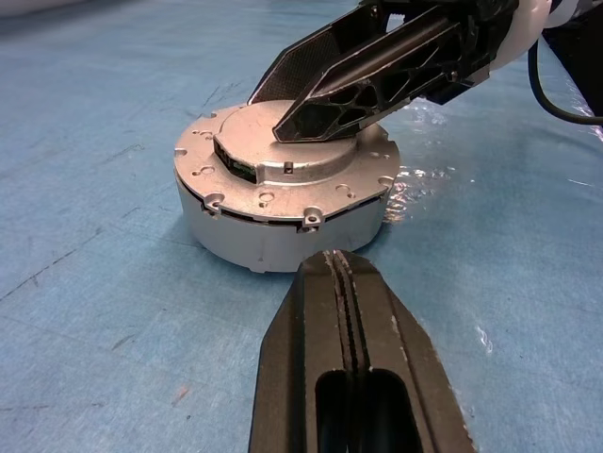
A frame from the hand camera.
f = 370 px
distance from camera to the low round silver drum at (273, 231): 5.0 inches
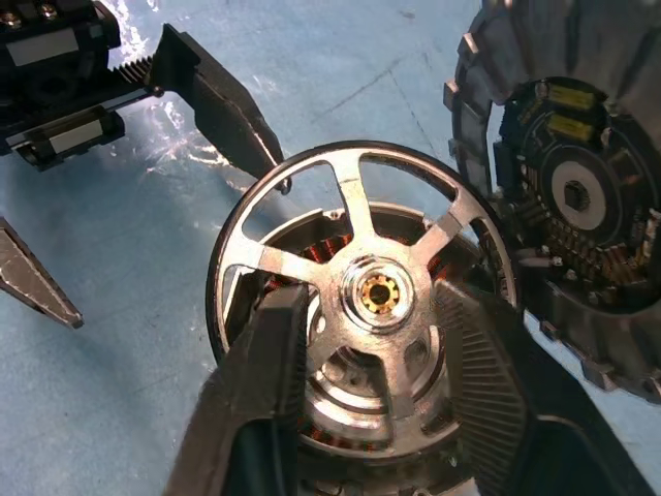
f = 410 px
distance from camera to the spoked rotor at (356, 207): 4.4 inches
